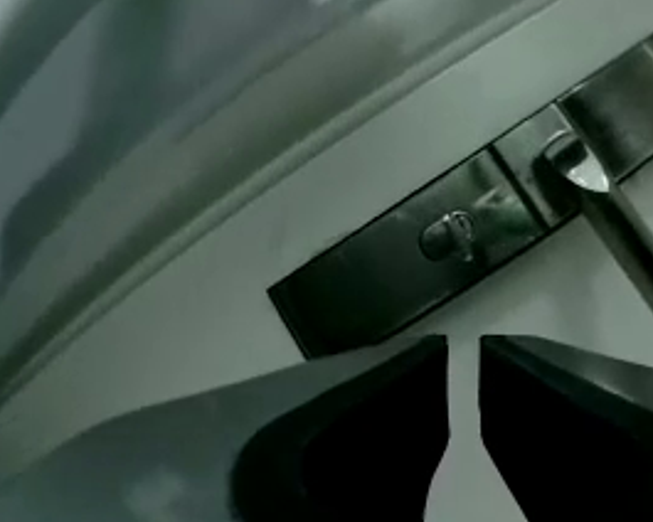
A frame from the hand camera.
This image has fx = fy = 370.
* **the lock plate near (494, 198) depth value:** 20.0 centimeters
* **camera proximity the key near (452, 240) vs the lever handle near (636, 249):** the lever handle
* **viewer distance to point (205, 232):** 30.0 centimeters
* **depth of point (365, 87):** 24.5 centimeters
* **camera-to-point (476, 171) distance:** 20.3 centimeters
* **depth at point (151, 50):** 35.9 centimeters
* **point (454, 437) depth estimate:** 23.7 centimeters
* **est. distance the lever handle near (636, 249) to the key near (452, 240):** 10.5 centimeters
